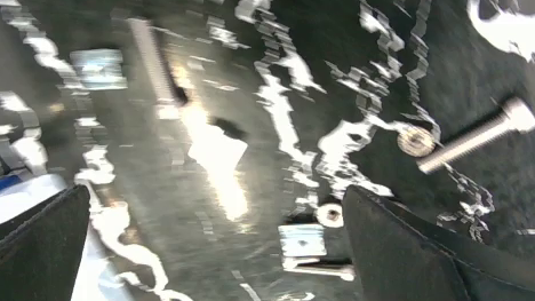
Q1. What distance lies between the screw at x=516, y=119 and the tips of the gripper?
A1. 13.2 centimetres

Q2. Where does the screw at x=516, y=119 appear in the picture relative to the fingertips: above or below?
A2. above

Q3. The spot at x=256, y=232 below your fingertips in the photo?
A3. yes

